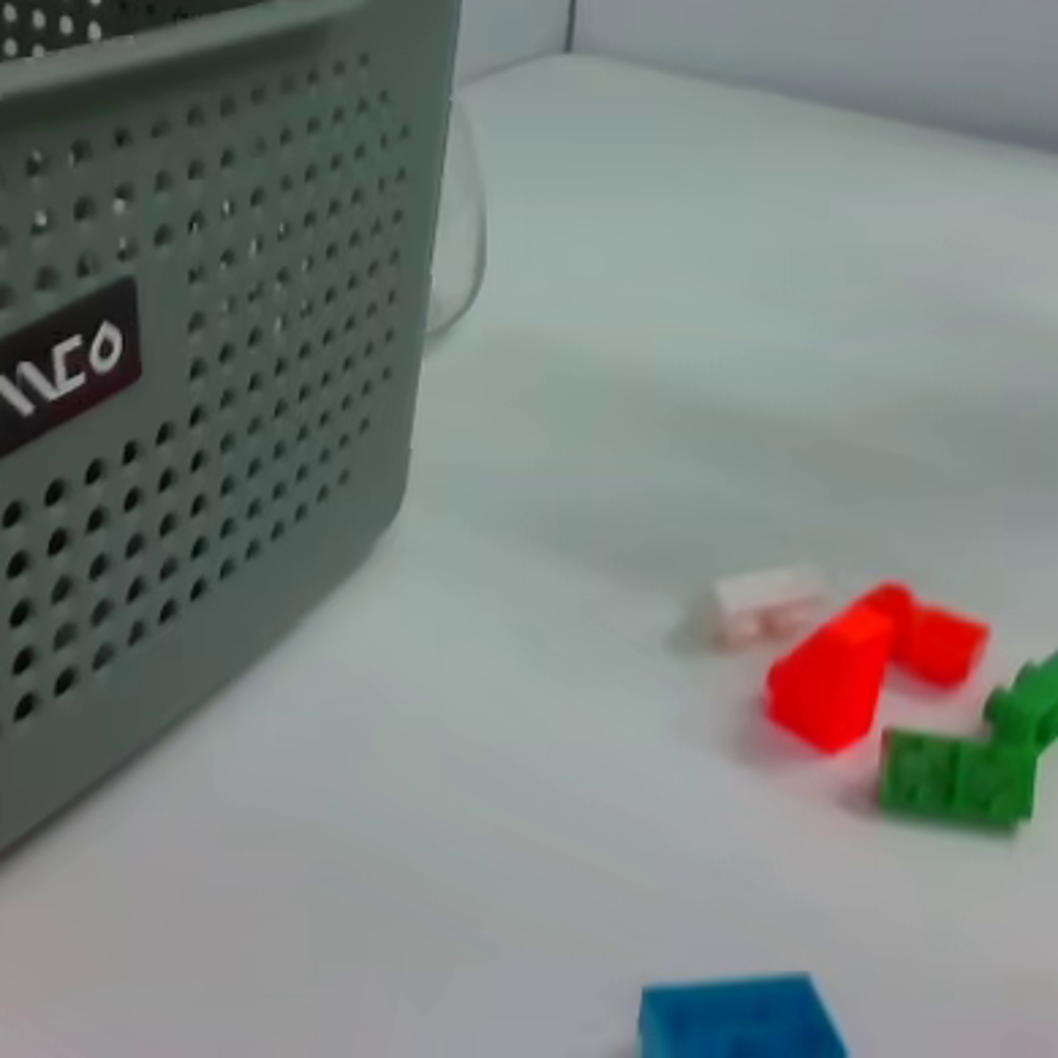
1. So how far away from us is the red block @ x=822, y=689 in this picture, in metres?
0.380m
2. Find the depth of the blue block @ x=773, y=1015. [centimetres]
29.6cm
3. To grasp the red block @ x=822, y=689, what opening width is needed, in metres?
0.033m
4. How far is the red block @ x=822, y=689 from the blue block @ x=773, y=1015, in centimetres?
9.8cm
